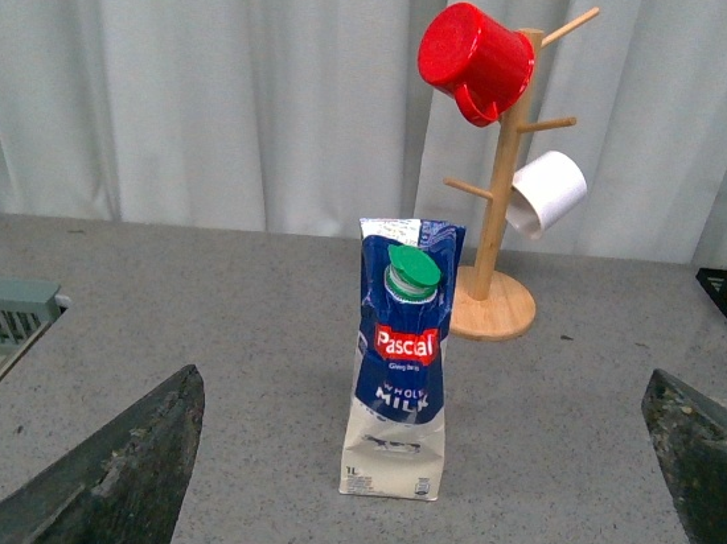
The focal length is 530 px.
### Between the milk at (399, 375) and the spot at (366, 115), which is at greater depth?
The spot at (366, 115), by depth.

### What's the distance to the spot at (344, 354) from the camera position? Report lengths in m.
Roughly 0.523 metres.

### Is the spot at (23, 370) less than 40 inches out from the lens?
yes

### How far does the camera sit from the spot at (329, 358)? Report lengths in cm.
Estimated at 51.8 centimetres.

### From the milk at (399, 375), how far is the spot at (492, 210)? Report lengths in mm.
Just about 285 millimetres.

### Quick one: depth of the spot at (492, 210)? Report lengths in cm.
Looks like 53.1 centimetres.

